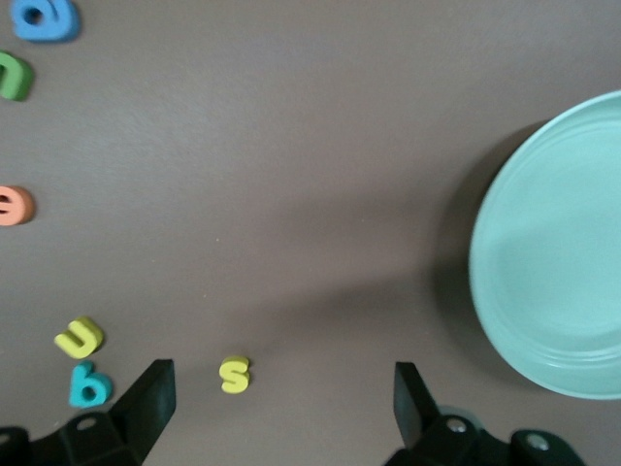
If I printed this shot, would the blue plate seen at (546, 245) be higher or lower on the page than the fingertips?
In the shot, the blue plate seen at (546, 245) appears higher than the fingertips.
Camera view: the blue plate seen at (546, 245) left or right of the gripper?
I'd say right.
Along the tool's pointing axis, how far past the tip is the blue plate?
90 millimetres or so.
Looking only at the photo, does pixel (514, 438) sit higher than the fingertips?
No.
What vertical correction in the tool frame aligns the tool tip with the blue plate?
Estimate: 42 millimetres up.
